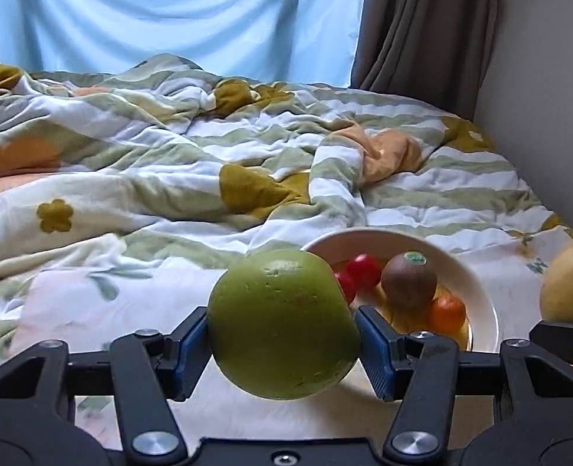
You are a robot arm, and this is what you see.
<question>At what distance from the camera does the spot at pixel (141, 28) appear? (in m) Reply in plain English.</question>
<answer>The spot at pixel (141, 28) lies at roughly 1.288 meters from the camera.</answer>
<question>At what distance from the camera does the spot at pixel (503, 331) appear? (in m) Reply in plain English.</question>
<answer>The spot at pixel (503, 331) lies at roughly 0.379 meters from the camera.</answer>
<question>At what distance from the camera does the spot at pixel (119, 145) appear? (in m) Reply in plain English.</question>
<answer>The spot at pixel (119, 145) lies at roughly 0.831 meters from the camera.</answer>
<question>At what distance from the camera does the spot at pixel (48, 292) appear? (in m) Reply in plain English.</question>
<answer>The spot at pixel (48, 292) lies at roughly 0.346 meters from the camera.</answer>
